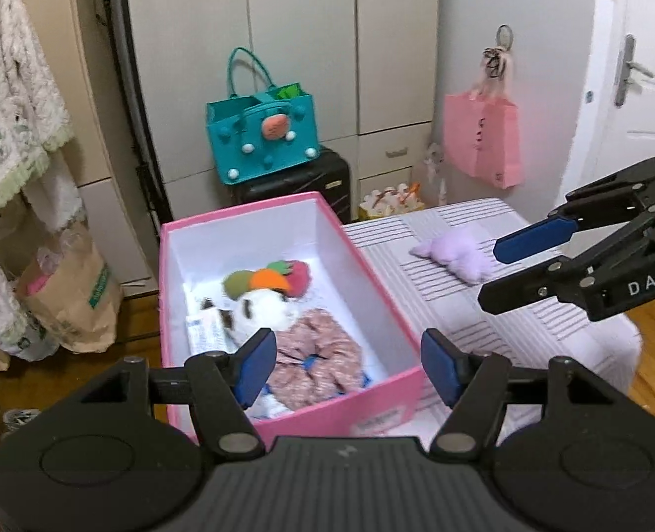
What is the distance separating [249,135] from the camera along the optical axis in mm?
904

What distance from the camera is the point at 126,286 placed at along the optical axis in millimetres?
1325

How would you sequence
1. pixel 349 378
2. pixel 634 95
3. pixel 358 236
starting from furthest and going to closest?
1. pixel 634 95
2. pixel 358 236
3. pixel 349 378

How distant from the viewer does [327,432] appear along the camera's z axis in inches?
10.97

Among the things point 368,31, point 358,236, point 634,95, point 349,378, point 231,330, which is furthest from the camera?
point 368,31

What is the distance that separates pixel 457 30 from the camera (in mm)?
1058

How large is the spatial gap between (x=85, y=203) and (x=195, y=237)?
936 mm

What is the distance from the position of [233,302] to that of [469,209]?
0.437 meters

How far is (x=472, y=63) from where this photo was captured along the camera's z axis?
1.055 m

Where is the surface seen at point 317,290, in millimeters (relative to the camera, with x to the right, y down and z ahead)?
(-13, 31, 483)

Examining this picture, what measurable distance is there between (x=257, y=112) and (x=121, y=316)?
973 millimetres

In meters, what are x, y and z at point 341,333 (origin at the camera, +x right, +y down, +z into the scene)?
(0.013, 0.067, 0.367)

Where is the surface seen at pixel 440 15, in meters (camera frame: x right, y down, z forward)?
(0.417, -0.939, 1.108)

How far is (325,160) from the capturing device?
3.500 feet

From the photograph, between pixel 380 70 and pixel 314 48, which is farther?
pixel 380 70

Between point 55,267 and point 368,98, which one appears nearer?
point 55,267

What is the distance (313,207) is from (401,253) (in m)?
0.153

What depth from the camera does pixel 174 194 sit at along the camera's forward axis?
1.090 meters

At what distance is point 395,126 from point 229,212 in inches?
41.40

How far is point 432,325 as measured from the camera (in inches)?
17.09

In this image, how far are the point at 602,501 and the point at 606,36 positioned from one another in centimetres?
105.9

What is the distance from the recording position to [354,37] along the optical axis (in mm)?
1027
